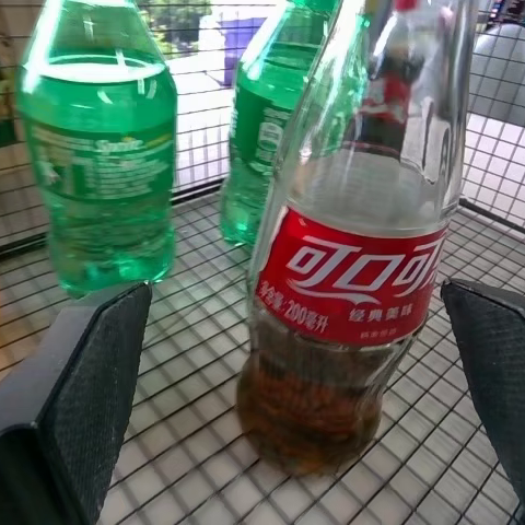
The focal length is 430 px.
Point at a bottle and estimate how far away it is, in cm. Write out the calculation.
Pixel: (97, 90)
Endpoints: (30, 155), (175, 125)
Size in pixels = √((175 - 30)² + (155 - 125)²) = 148 px
Actual size ≈ 5.8 cm
Depth = focal length × actual size / size in pixels = 430 × 5.8 / 148 = 16.9 cm
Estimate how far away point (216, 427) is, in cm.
17.8
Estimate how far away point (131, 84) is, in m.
0.160
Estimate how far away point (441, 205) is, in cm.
10.5
